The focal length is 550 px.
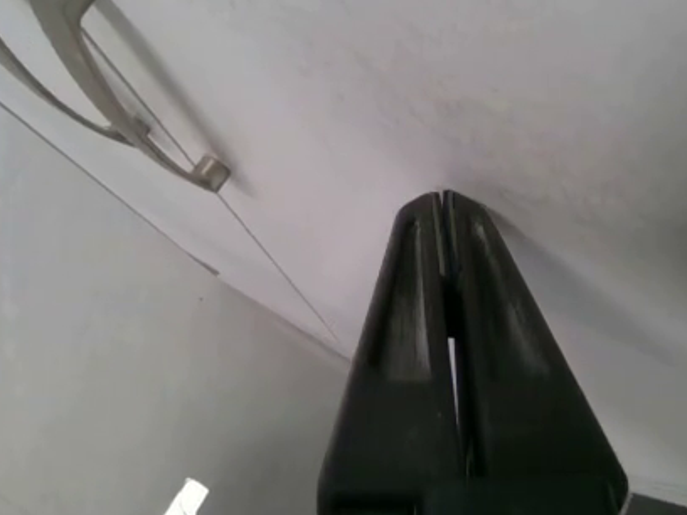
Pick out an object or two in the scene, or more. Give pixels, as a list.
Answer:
- handles (103, 74)

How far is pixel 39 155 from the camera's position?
3.336 ft

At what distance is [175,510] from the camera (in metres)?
0.793

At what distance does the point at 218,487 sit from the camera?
2.580 ft

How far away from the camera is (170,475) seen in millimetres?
802

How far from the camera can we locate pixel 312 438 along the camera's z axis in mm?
778
